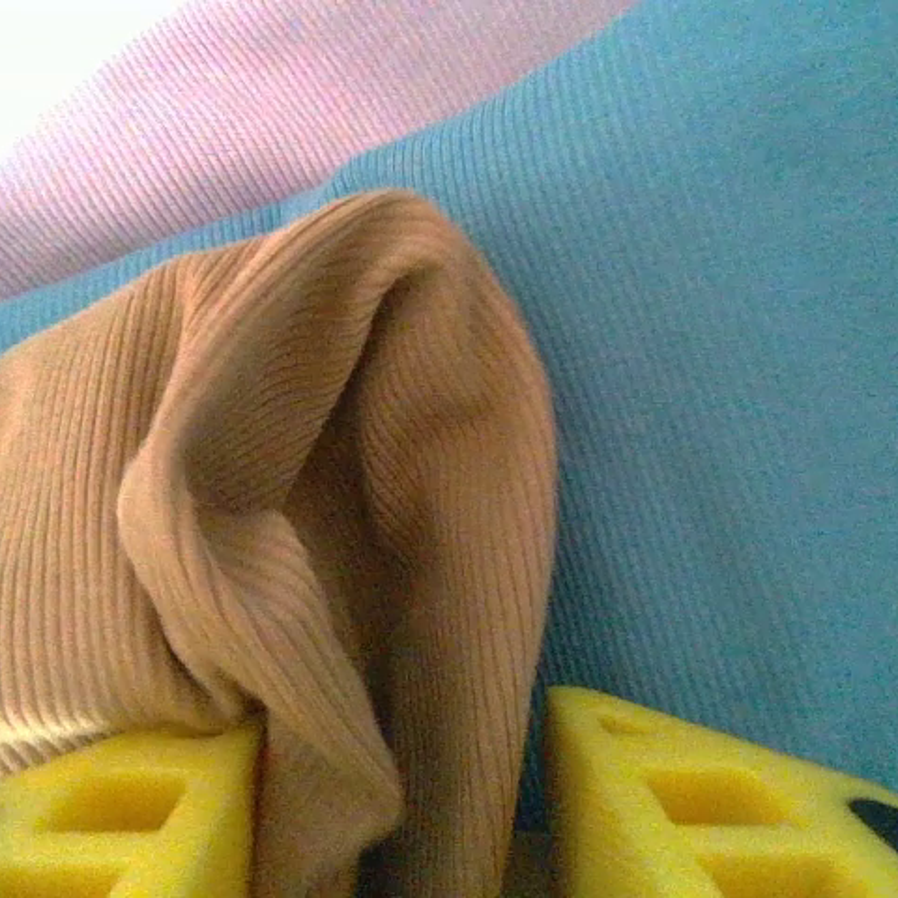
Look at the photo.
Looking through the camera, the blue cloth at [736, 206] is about 9.1 centimeters away.
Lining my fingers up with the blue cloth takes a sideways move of 4.0 centimeters right.
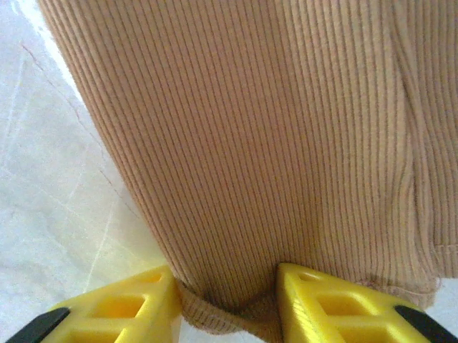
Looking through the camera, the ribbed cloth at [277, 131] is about 7.4 centimeters away.
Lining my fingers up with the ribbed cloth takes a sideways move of 1.2 centimeters right.
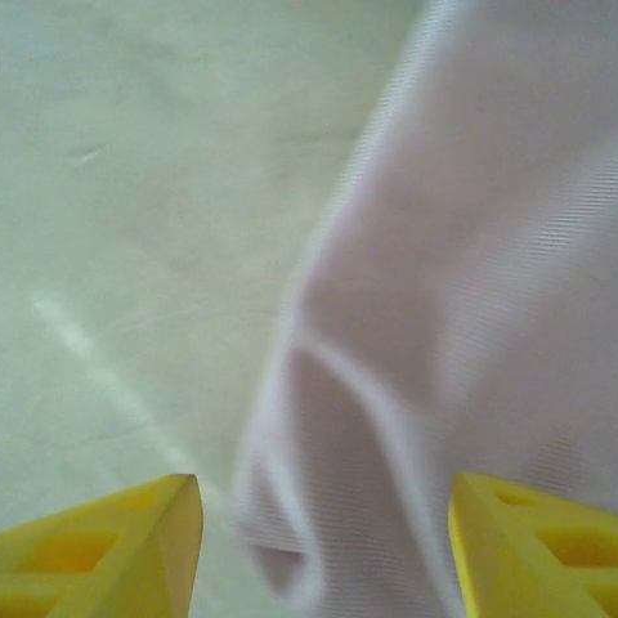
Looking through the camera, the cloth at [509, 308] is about 16.1 centimeters away.
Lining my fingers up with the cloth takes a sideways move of 6.0 centimeters right.
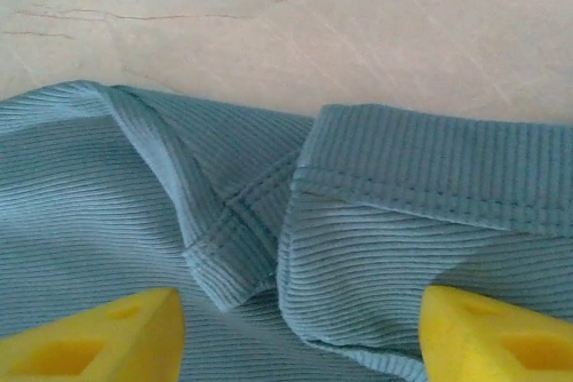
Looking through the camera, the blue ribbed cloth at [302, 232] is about 8.9 centimeters away.
